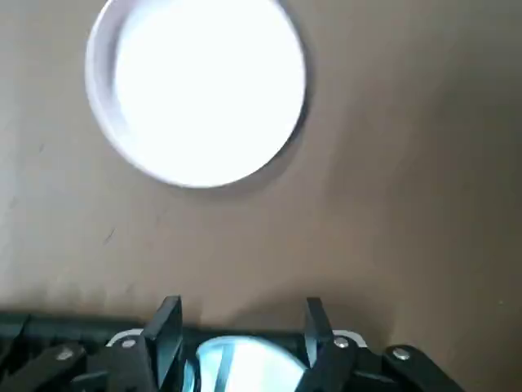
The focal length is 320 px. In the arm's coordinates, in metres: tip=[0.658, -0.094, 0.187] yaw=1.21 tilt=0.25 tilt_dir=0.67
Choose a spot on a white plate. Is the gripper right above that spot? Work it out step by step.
White plate: pixel (195, 86)
Going straight down, the gripper lands at: (217, 209)
Offset right in the picture ≈ -0.015 m
Offset up in the picture ≈ 0.119 m
Picture right, in the arm's axes = (cos(yaw), sin(yaw)) = (cos(1.21), sin(1.21)) = (0.353, 0.936)
Picture up, in the arm's axes = (-sin(yaw), cos(yaw)) = (-0.936, 0.353)
Move = offset right · picture right + offset up · picture up = -0.015 · (0.353, 0.936) + 0.119 · (-0.936, 0.353) = (-0.117, 0.028) m
Target = tip + move = (0.658, -0.094) + (-0.117, 0.028) = (0.541, -0.066) m
Length of the move = √((-0.117)² + 0.028²) = 0.120 m
Lined up (within 0.02 m)? 0.120 ≥ 0.02, so no
